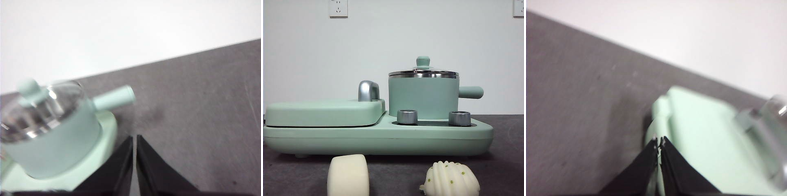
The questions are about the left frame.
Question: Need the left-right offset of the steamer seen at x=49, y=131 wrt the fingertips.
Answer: 12.0 centimetres to the left

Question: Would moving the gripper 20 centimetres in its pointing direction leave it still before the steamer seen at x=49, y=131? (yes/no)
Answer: no

